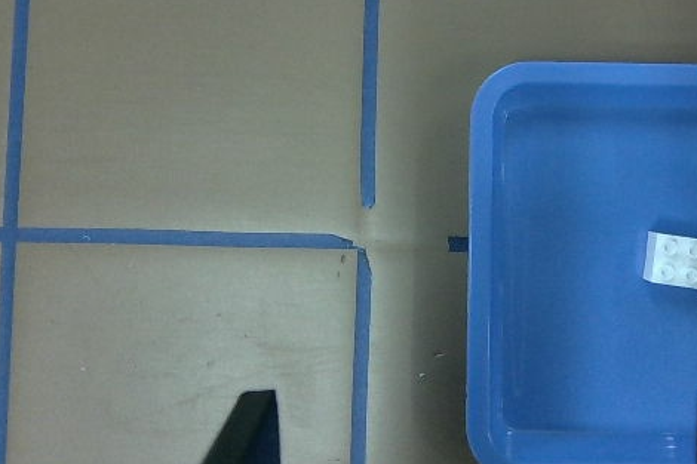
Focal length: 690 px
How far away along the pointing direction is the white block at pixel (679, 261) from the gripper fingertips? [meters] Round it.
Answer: 0.28 meters.
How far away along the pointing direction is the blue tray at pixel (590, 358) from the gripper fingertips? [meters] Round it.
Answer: 0.29 meters.
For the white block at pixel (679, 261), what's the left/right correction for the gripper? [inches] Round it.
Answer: 6 inches to the right.
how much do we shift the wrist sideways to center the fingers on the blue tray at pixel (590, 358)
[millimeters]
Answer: 87 millimeters to the right.
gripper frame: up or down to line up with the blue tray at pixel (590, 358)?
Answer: Down.
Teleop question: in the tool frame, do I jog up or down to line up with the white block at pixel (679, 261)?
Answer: Down.
